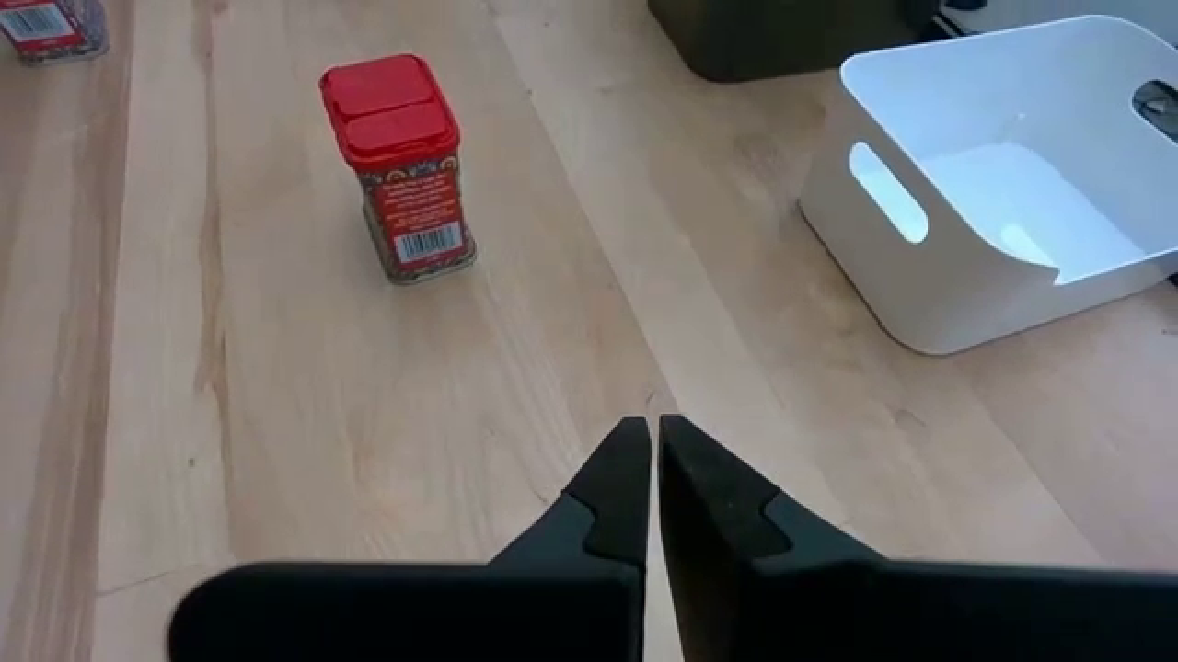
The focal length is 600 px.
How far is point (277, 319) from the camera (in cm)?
28.2
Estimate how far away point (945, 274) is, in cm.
25.3
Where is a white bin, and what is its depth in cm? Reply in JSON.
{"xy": [991, 190], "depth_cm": 36.3}
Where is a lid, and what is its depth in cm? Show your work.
Position in the image: (394, 125)
Edges: (333, 125), (442, 96)
Apparent size = √((442 - 333)² + (125 - 96)²) = 113 px
Real size ≈ 4.6 cm
Distance = focal length × real size / apparent size = 600 × 4.6 / 113 = 24.4 cm
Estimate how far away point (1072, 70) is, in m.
0.34
